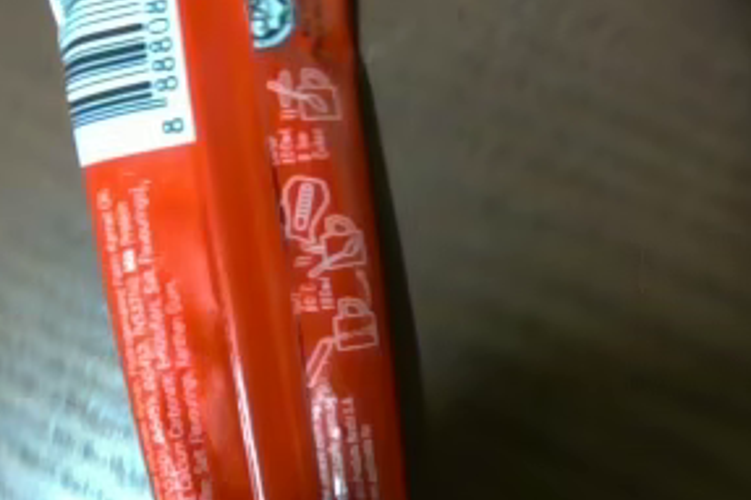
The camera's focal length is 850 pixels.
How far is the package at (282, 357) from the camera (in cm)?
8.8
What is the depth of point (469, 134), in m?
0.089
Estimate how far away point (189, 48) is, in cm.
8.4
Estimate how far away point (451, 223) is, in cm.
9.1
